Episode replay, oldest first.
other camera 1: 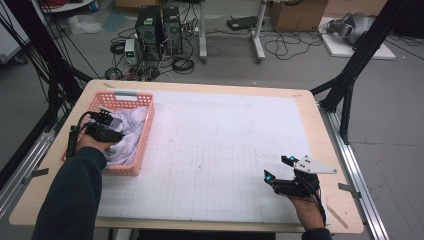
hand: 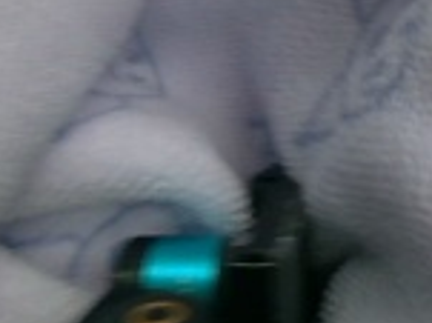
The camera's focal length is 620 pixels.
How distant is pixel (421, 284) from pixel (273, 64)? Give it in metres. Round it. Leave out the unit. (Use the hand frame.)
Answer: 0.04
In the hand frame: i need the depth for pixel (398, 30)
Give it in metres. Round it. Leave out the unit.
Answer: 0.08
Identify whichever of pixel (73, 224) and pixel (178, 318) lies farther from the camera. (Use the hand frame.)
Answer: pixel (73, 224)
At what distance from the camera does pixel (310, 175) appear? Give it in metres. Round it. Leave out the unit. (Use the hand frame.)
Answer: 0.09
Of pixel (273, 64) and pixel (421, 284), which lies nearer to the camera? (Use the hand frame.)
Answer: pixel (421, 284)
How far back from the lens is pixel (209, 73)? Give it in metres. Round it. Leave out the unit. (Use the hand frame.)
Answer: 0.10
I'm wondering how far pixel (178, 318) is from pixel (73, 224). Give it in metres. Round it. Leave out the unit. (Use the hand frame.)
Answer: 0.03
